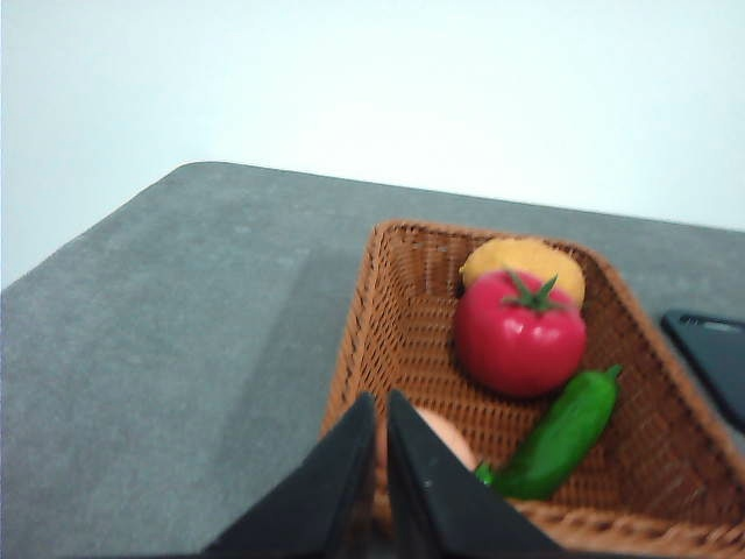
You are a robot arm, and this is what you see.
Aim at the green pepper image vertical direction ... down
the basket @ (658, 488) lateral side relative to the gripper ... right
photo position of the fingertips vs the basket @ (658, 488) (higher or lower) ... higher
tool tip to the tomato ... 21.2 centimeters
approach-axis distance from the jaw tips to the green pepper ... 13.9 centimeters
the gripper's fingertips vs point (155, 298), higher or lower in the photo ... lower
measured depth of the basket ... 27.6 centimeters
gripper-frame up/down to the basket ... 12.7 centimeters down
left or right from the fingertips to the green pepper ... right
